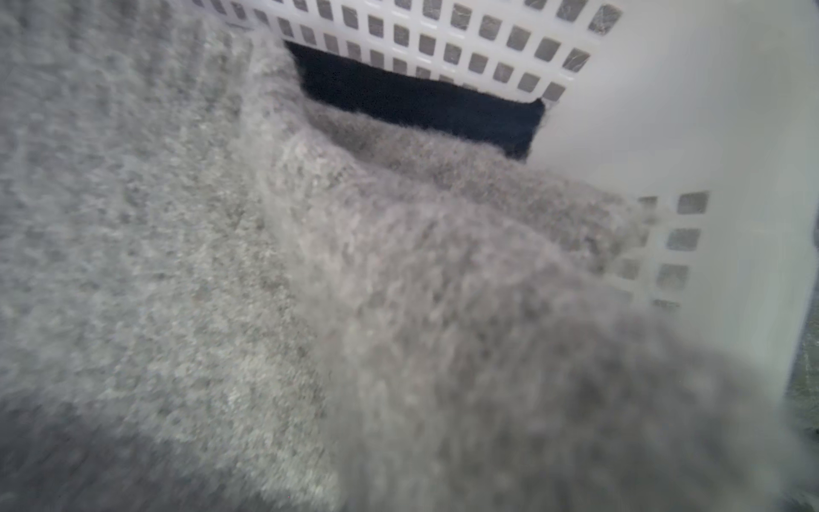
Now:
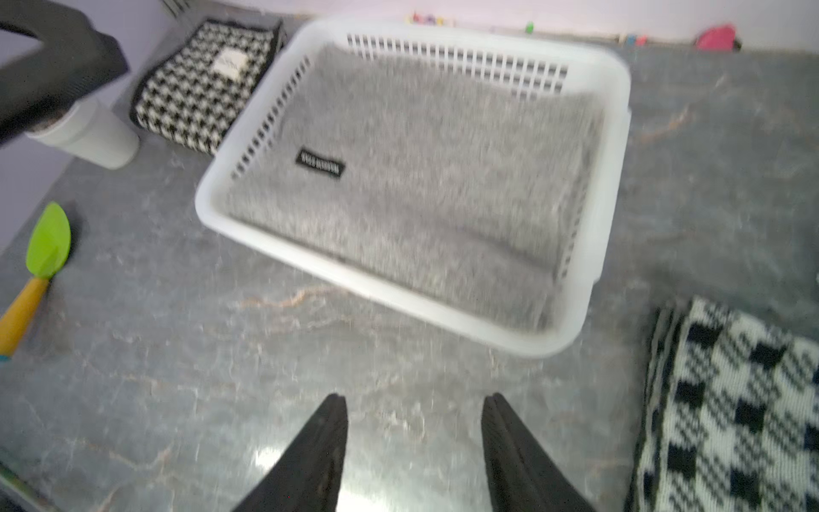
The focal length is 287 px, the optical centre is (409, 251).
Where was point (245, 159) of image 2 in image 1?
out of view
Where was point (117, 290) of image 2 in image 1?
out of view
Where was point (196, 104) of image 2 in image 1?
out of view
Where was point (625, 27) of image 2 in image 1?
out of view
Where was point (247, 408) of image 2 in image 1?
out of view
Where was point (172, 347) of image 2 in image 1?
out of view
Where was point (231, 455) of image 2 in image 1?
out of view
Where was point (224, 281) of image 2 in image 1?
out of view
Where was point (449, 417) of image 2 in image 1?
out of view
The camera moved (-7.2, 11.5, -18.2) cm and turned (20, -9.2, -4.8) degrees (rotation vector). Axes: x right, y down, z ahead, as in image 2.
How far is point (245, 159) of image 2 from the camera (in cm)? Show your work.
In image 1: out of view, so can't triangulate
Estimated depth: about 28.5 cm
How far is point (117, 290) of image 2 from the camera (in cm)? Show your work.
In image 1: out of view, so can't triangulate
Estimated depth: about 37.8 cm
